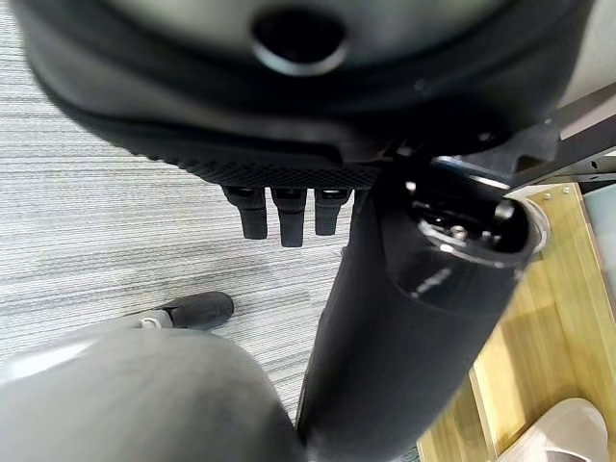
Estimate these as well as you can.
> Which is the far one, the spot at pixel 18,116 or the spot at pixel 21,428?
The spot at pixel 18,116
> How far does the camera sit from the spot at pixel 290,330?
Around 0.59 m
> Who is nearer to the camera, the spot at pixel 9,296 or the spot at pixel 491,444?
The spot at pixel 491,444
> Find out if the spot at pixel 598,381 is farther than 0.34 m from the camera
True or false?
True
